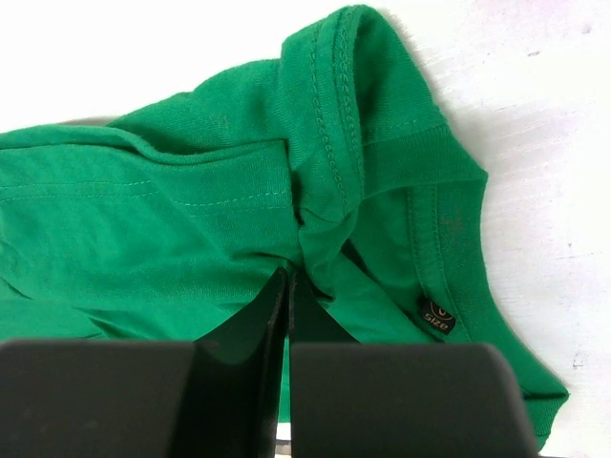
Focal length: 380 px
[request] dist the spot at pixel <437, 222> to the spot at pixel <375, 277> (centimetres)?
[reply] Roughly 3.4 centimetres.
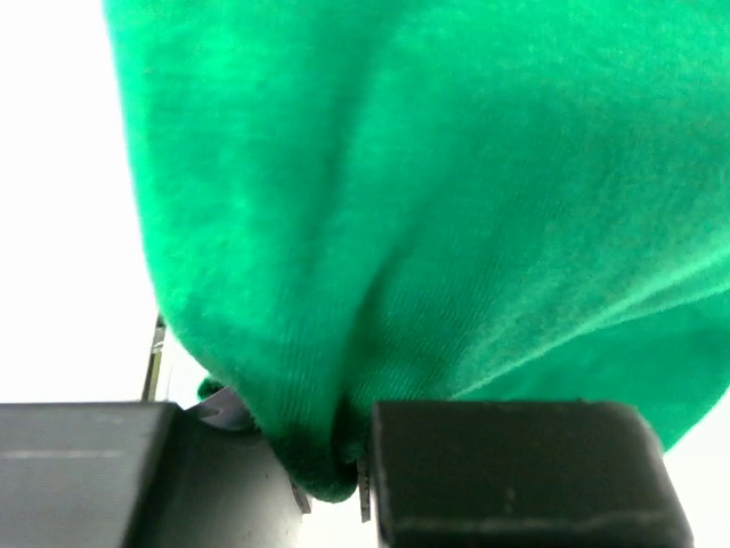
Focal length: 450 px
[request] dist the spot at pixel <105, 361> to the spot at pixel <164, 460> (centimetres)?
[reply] Roughly 49.1 centimetres.
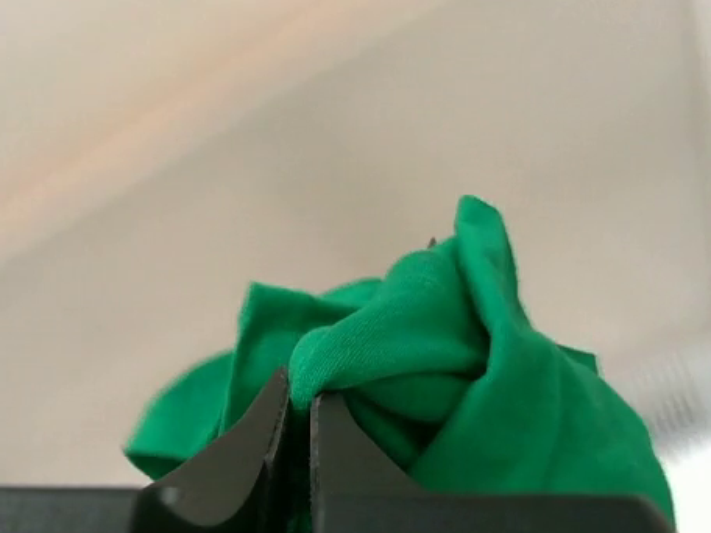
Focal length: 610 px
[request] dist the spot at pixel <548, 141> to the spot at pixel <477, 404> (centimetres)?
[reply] Roughly 41.3 centimetres.
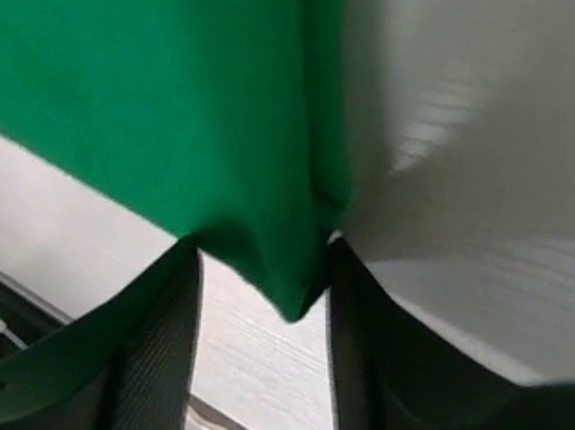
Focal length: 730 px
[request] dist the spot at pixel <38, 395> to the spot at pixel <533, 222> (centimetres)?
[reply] Roughly 6.8 centimetres.
